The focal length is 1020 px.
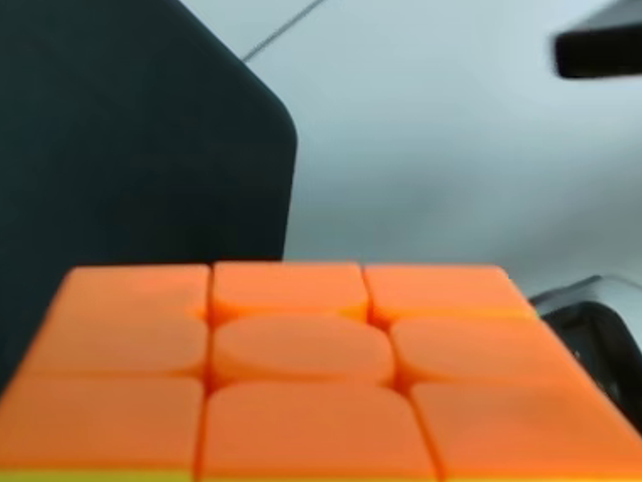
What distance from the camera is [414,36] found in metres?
0.473

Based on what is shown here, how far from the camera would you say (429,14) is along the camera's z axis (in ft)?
1.524

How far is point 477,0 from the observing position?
0.459m

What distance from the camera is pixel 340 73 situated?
487 millimetres
